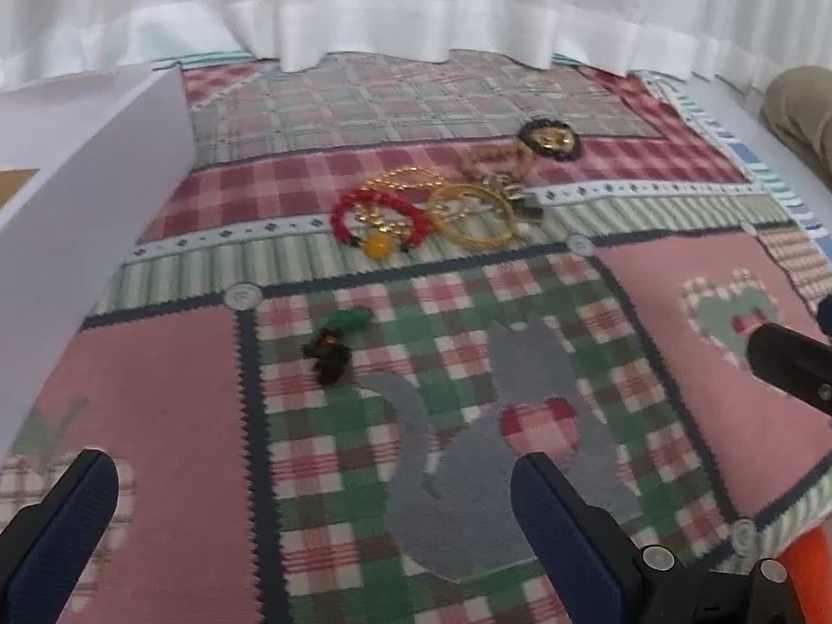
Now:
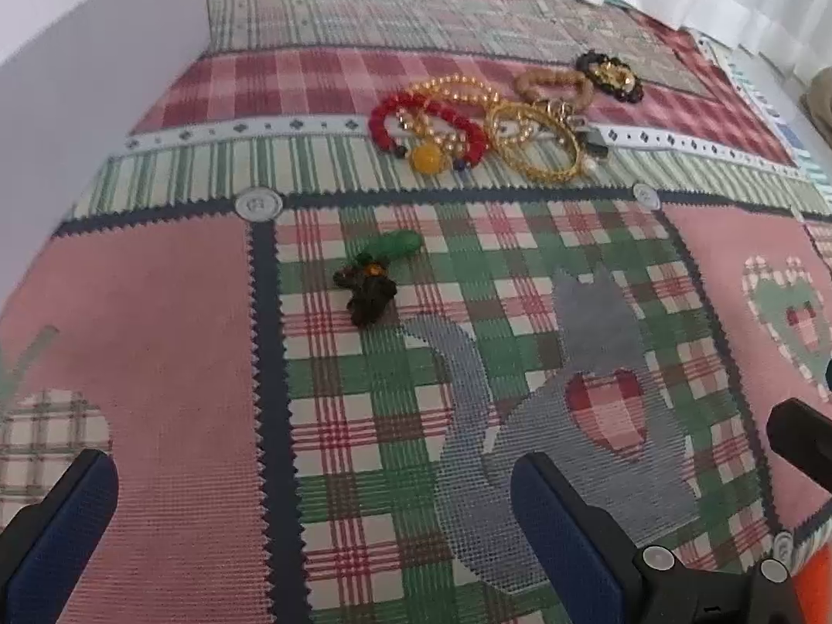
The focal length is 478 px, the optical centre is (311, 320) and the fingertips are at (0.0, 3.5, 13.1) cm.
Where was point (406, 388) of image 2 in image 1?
[361, 428]
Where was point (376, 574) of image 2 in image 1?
[340, 567]
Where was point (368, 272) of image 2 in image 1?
[327, 342]
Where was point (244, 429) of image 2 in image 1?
[235, 466]
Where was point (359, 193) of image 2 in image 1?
[322, 280]
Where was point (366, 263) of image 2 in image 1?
[325, 335]
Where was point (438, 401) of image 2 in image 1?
[387, 436]
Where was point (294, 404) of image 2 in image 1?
[274, 446]
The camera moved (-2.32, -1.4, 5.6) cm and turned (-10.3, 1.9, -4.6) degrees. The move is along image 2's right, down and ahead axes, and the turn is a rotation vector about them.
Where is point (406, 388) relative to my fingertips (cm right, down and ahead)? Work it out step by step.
In image 1: (361, 428)
Lens distortion: small
Corrected for the turn = (361, 428) rotated by (10.3, -1.9, 4.6) degrees = (339, 343)
Parallax in x = 339 - 406 = -67 px
Pixels from centre = 339 - 311 = 28 px
Depth = (focal length * move right - pixels from centre * move ahead) / parallax = (478 * (-2.32) - 28 * 5.6) / (-67) = (-1108.96 - 156.8) / (-67) = -1265.76 / (-67) = 18.9 cm
Right of the camera: about 3.9 cm
Down from the camera: about 2.8 cm
Offset = (right, down, depth) - fingertips = (3.9, 2.8, 18.9) - (0.0, 3.5, 13.1) = (3.9, -0.7, 5.8) cm
Is that point where the fingertips would close? no
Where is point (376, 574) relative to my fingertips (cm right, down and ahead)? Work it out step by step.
In image 1: (340, 567)
Lens distortion: noticeable, but triangulation still works here
Corrected for the turn = (340, 567) rotated by (10.3, -1.9, 4.6) degrees = (307, 467)
Parallax in y = 467 - 574 = -107 px
Pixels from centre = 467 - 320 = 147 px
Depth = (focal length * move down - pixels from centre * move ahead) / parallax = (478 * (-1.4) - 147 * 5.6) / (-107) = (-669.2 - 823.2) / (-107) = -1492.4 / (-107) = 13.9 cm
Right of the camera: about 2.1 cm
Down from the camera: about 8.3 cm
Offset = (right, down, depth) - fingertips = (2.1, 8.3, 13.9) - (0.0, 3.5, 13.1) = (2.1, 4.8, 0.8) cm
Is that point where the fingertips would close? no
